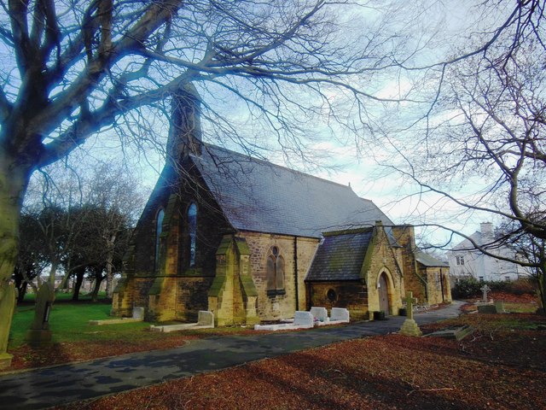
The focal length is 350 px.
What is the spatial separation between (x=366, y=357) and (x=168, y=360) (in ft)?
17.9

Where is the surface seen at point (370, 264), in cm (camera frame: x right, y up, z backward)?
(562, -341, -2016)

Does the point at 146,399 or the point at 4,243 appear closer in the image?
the point at 4,243

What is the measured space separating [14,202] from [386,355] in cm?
927

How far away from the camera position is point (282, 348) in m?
11.4

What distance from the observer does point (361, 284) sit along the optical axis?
65.4 ft

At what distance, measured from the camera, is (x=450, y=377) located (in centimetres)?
757

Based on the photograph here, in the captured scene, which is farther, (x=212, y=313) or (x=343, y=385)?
(x=212, y=313)

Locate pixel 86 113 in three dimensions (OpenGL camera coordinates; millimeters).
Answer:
(-2852, 1403, -5363)

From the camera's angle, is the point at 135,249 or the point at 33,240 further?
the point at 33,240

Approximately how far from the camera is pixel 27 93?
4727 millimetres

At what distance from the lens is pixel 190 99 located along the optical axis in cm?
602

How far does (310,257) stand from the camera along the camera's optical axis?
23.4 metres

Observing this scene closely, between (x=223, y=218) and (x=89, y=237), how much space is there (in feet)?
74.5

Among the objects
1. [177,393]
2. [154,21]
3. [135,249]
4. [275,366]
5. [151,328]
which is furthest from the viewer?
[135,249]

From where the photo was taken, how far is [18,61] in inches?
192

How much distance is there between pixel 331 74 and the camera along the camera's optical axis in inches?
246

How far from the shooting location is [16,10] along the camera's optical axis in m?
4.52

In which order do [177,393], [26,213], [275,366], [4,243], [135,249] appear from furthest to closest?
[26,213], [135,249], [275,366], [177,393], [4,243]

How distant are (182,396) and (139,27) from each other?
638 cm

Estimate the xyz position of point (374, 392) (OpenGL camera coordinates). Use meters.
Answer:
(1.91, -3.54, -6.63)

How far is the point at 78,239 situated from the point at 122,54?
114 ft

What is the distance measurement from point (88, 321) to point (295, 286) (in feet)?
40.2
